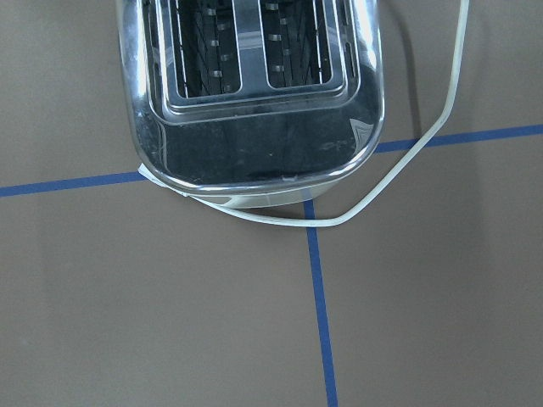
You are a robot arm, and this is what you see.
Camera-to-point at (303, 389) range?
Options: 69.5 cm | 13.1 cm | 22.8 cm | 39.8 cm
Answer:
39.8 cm
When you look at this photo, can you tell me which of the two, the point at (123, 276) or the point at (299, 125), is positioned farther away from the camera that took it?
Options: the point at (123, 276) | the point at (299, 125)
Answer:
the point at (123, 276)
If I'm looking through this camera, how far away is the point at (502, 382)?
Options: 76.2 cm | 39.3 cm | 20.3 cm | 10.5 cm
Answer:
39.3 cm
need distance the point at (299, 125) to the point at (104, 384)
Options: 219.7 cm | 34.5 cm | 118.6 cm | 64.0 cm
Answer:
34.5 cm
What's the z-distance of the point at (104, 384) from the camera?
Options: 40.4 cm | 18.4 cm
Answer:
40.4 cm
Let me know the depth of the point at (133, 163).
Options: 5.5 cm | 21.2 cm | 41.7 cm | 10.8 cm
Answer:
41.7 cm
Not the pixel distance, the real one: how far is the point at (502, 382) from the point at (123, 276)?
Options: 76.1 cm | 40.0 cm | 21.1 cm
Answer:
40.0 cm
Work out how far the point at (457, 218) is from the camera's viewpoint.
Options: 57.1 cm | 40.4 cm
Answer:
40.4 cm
